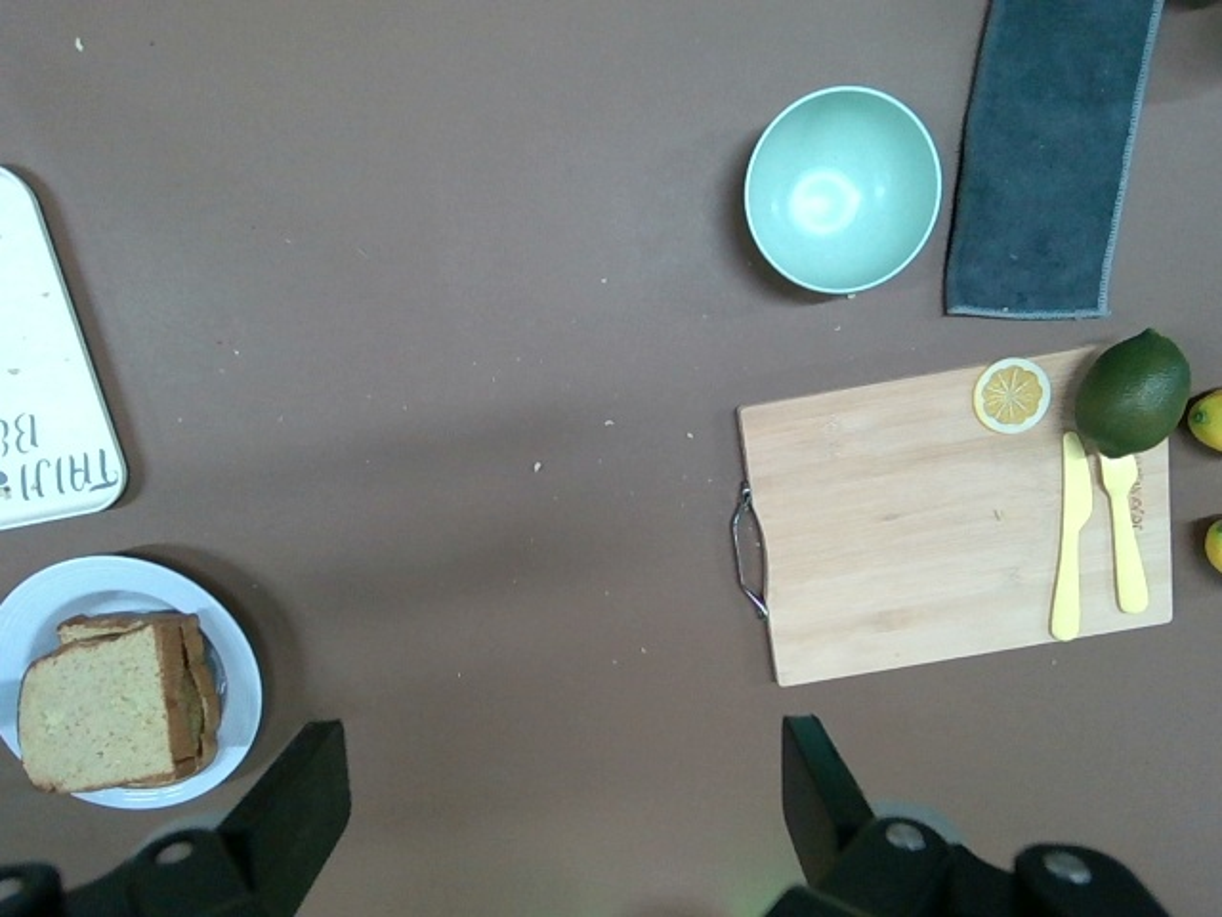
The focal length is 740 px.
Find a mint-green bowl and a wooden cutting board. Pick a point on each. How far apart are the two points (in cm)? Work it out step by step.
Mint-green bowl: pixel (846, 170), depth ~ 53.3 cm
Wooden cutting board: pixel (909, 520), depth ~ 58.4 cm
Offset in the image plane ~ 26.6 cm
Depth offset = 58.4 - 53.3 = 5.1 cm
Distance = sqrt(offset in the image plane**2 + depth offset**2) = sqrt(26.6**2 + 5.1**2) = 27.1 cm
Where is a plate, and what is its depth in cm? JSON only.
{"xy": [86, 583], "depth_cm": 57.8}
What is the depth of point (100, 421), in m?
0.58
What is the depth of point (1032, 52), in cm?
52.3
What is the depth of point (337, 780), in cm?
14.5
